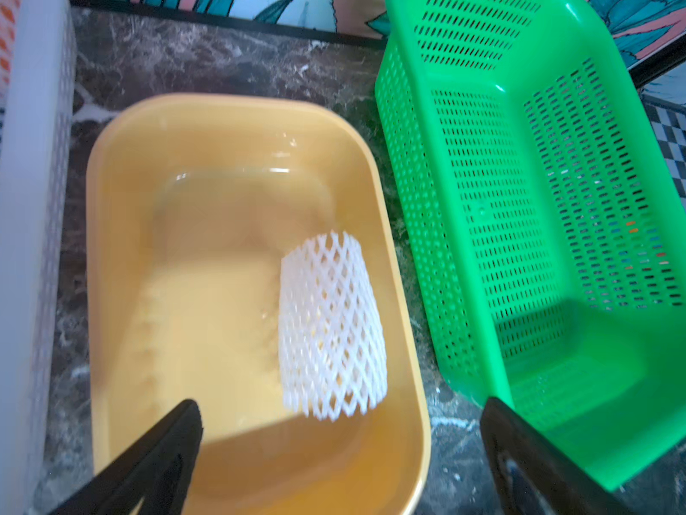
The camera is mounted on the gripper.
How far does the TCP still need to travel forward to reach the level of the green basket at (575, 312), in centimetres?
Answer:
Approx. 19.4cm.
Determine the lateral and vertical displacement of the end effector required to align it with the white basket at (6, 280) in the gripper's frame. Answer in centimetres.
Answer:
Move 10.8cm left and 3.7cm up.
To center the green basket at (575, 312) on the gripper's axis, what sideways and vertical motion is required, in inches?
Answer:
Go 10.4in right and 4.5in down.
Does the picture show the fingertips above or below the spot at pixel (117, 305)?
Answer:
In the picture, the fingertips are below the spot at pixel (117, 305).
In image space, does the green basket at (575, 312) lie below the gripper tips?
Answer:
No.
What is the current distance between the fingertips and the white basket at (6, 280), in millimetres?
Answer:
It's 116mm.
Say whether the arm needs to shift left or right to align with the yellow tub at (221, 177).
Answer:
Pretty sure it's left.
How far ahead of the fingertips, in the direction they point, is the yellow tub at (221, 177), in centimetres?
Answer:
Around 16.0cm to go.
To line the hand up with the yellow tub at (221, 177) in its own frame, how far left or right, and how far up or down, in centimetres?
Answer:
Shift 9.0cm left and 3.4cm up.
